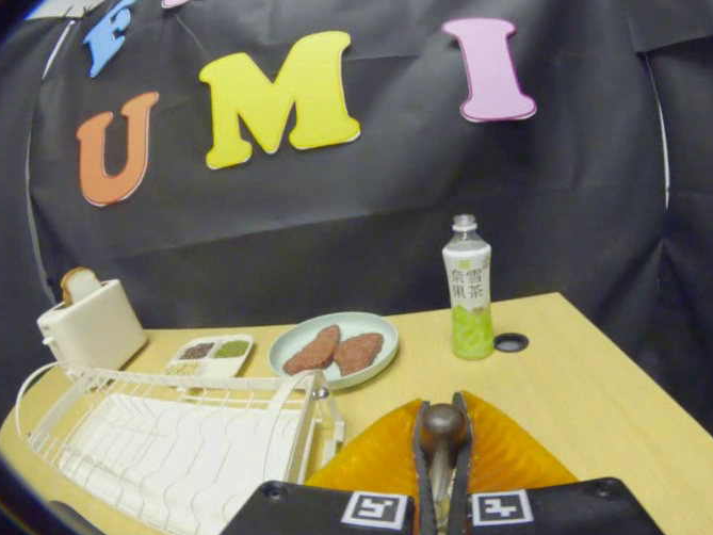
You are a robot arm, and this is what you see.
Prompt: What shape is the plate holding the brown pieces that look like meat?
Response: The plate is round.

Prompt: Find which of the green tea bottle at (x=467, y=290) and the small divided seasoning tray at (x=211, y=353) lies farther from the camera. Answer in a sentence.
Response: The small divided seasoning tray lies farther out.

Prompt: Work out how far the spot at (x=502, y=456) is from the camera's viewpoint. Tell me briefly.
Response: 8.4cm, roughly.

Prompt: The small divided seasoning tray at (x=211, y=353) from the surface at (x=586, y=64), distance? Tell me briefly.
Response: 104.2cm or so.

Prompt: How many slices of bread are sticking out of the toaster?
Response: There is one slice of bread visible in the toaster.

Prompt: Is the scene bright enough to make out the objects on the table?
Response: Yes, the table is well lit and the objects on it are easy to make out.

